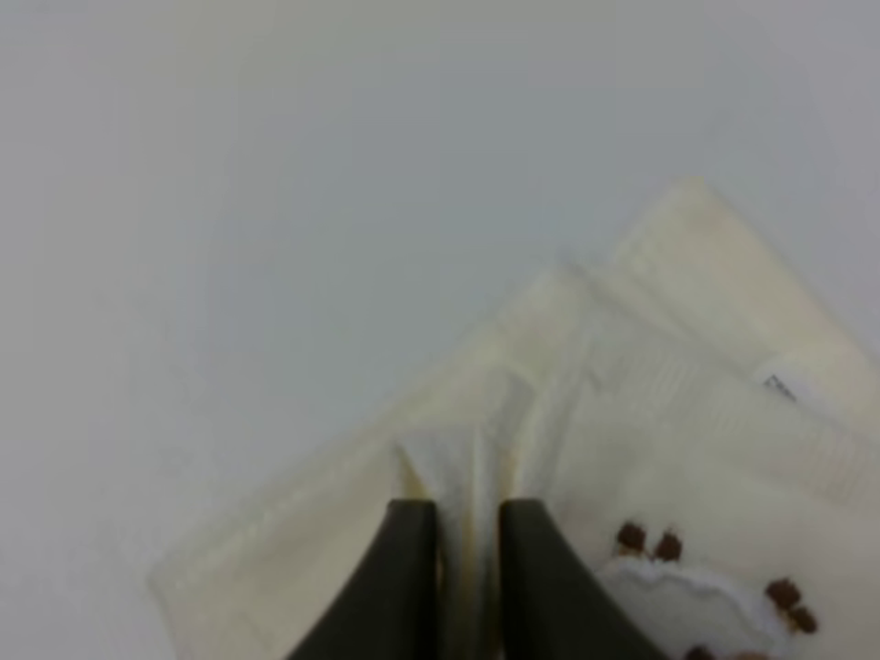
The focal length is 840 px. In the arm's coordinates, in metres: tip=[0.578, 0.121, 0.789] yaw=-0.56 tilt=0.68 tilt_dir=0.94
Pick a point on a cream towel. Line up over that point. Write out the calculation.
Cream towel: at (578, 455)
Going straight down, the gripper lands at: (458, 541)
Error right in the picture ≈ 0.027 m
Error up in the picture ≈ 0.017 m
Picture right, in the arm's axes = (cos(yaw), sin(yaw)) = (cos(-0.56), sin(-0.56)) = (0.847, -0.531)
Picture up, in the arm's axes = (-sin(yaw), cos(yaw)) = (0.531, 0.847)
Move = error right × picture right + error up × picture up = 0.027 × (0.847, -0.531) + 0.017 × (0.531, 0.847) = (0.032, 0.000) m
Target = tip + move = (0.578, 0.121) + (0.032, 0.000) = (0.610, 0.121) m
Length of the move = √(0.032² + 0.000²) = 0.032 m
Lined up already (within 0.02 m)? 0.032 ≥ 0.02, so no
